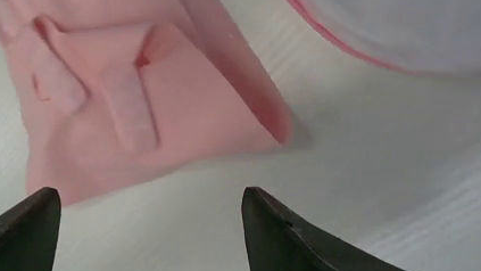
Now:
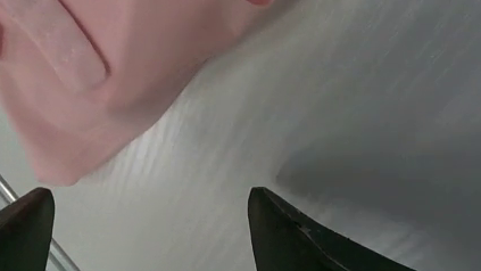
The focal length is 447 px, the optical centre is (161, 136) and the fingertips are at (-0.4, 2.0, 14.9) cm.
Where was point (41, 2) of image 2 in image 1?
[131, 90]
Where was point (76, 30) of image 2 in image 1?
[147, 113]
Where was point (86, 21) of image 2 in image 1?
[156, 110]
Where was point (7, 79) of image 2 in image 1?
[65, 127]
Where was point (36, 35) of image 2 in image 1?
[116, 108]
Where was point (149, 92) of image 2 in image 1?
[176, 164]
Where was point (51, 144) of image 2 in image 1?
[65, 174]
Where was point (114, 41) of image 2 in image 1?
[172, 129]
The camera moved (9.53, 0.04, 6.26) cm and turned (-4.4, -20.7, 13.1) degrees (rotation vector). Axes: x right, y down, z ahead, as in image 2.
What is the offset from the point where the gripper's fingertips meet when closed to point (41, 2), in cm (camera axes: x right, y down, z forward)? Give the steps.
In image 1: (131, 90)
Lens distortion: small
Corrected for the turn = (131, 90) rotated by (4.4, 20.7, -13.1) degrees = (281, 42)
Disparity in x = 281 - 41 = 240 px
Pixels from centre = 281 - 161 = 120 px
Depth = (focal length * move right - pixels from centre * move ahead) / disparity = (447 * 9.53 - 120 * 6.26) / 240 = (4259.91 - 751.2) / 240 = 3508.71 / 240 = 14.6 cm
Right of the camera = (x - centre x) * depth / focal length = (41 - 161) * 14.6 / 447 = -3.9 cm
Down from the camera = (y - centre y) * depth / focal length = (2 - 136) * 14.6 / 447 = -4.4 cm
From the fingertips = (right, down, depth) - fingertips = (-3.9, -4.4, 14.6) - (-0.4, 2.0, 14.9) = (-3.5, -6.4, -0.3) cm
If I closed now, would that point be between the fingertips? no
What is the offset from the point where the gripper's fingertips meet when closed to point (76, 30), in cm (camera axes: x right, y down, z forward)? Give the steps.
In image 1: (147, 113)
Lens distortion: small
Corrected for the turn = (147, 113) rotated by (4.4, 20.7, -13.1) degrees = (304, 61)
Disparity in x = 304 - 76 = 228 px
Pixels from centre = 304 - 161 = 143 px
Depth = (focal length * move right - pixels from centre * move ahead) / disparity = (447 * 9.53 - 143 * 6.26) / 228 = (4259.91 - 895.18) / 228 = 3364.73 / 228 = 14.8 cm
Right of the camera = (x - centre x) * depth / focal length = (76 - 161) * 14.8 / 447 = -2.8 cm
Down from the camera = (y - centre y) * depth / focal length = (30 - 136) * 14.8 / 447 = -3.5 cm
From the fingertips = (right, down, depth) - fingertips = (-2.8, -3.5, 14.8) - (-0.4, 2.0, 14.9) = (-2.4, -5.5, -0.1) cm
If I closed now, would that point be between the fingertips? no
